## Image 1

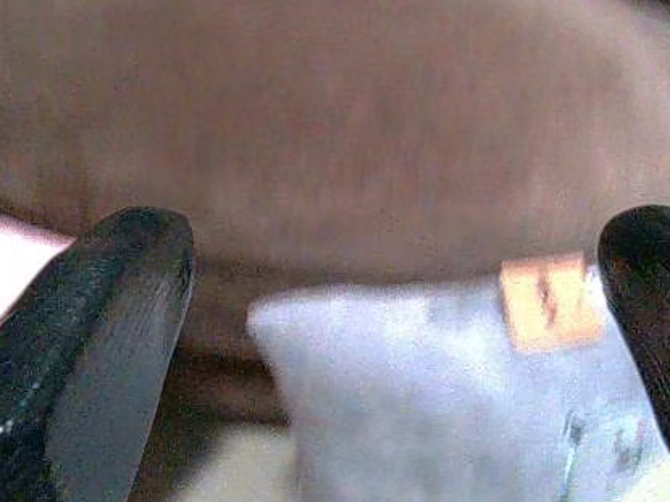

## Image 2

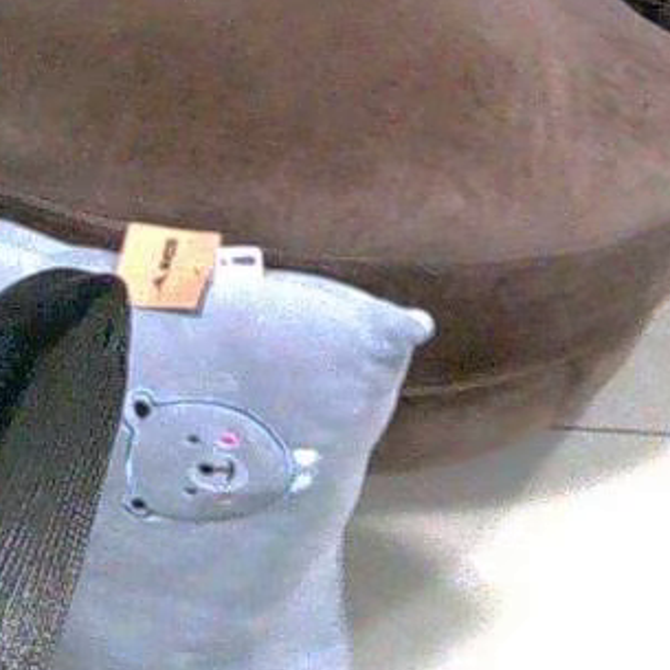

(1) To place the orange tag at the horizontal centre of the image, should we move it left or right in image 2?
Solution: right
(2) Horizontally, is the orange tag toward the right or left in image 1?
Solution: right
